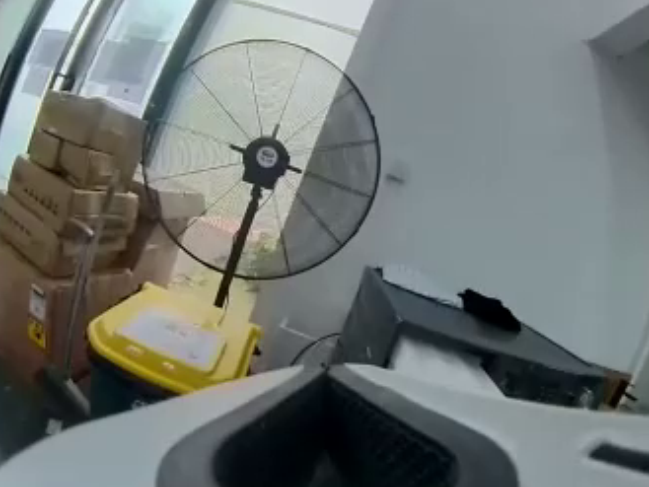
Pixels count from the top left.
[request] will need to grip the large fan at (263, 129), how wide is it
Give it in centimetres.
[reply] 66 cm
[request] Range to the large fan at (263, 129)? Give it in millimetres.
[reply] 923 mm
